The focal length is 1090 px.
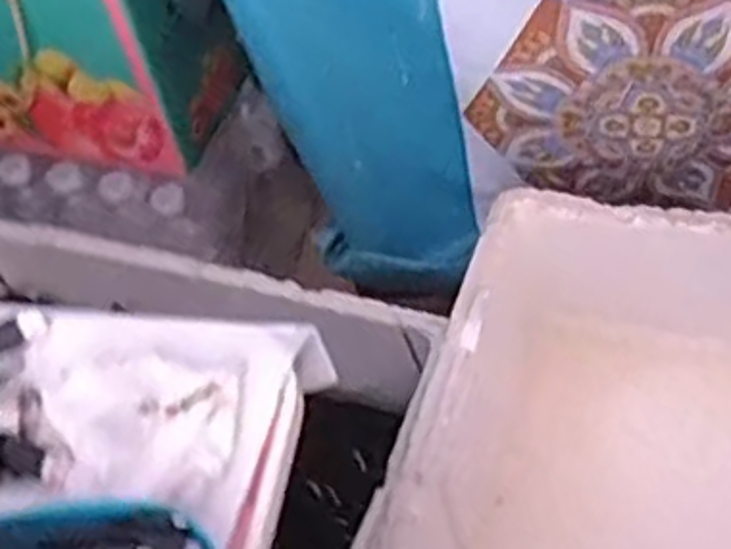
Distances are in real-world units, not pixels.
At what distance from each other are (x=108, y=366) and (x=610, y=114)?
1.668 ft

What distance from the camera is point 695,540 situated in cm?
83.4

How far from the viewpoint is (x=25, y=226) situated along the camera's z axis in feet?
3.537

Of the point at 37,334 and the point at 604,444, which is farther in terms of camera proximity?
the point at 604,444

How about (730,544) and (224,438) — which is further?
(730,544)

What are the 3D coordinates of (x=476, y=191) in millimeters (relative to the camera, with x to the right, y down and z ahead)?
(105, -78, 1025)

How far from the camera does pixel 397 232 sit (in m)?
1.006

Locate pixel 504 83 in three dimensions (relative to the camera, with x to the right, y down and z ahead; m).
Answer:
(0.115, -0.156, 0.886)

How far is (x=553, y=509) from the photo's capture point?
856 millimetres

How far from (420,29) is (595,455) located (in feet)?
1.211

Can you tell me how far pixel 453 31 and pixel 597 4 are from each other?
11.9cm

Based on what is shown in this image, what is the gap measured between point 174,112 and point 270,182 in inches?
8.32

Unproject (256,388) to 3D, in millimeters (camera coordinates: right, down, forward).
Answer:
(-52, 55, 529)

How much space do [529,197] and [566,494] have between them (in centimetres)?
24.0

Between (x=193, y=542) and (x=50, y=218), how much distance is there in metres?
0.718

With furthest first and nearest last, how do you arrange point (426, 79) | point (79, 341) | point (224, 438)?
point (426, 79) > point (79, 341) > point (224, 438)

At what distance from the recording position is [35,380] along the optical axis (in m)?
0.563

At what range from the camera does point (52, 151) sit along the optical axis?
3.611 feet

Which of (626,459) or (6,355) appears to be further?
(626,459)

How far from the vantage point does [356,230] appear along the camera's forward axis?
1003 millimetres

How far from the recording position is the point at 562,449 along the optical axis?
2.852ft

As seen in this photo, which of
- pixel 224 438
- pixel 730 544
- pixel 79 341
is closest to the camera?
pixel 224 438

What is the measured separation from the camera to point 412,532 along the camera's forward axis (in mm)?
734
